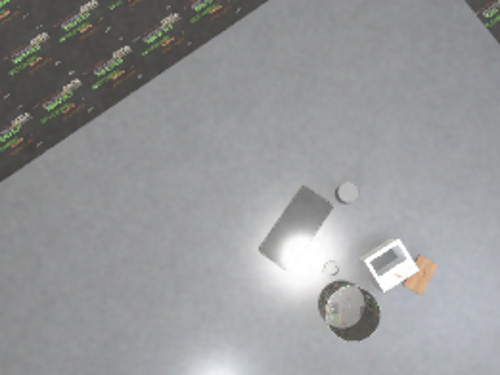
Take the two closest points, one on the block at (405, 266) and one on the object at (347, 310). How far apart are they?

2.7 centimetres

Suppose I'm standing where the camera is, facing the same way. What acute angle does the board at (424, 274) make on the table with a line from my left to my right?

60 deg

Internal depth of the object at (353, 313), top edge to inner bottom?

13.7 centimetres

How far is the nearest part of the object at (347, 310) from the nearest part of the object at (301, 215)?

7.1 centimetres

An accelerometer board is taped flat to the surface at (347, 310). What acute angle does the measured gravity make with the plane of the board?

89 deg

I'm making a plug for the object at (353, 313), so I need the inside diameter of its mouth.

9.0 centimetres

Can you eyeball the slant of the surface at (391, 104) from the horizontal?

0 deg

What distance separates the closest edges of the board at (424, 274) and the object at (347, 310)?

7.8 centimetres

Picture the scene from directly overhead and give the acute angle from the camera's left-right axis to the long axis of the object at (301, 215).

55 deg

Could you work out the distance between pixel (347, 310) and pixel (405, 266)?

14.6 centimetres

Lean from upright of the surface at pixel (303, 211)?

90 deg

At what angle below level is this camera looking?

84 deg

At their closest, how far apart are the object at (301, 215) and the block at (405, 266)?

9.4 centimetres

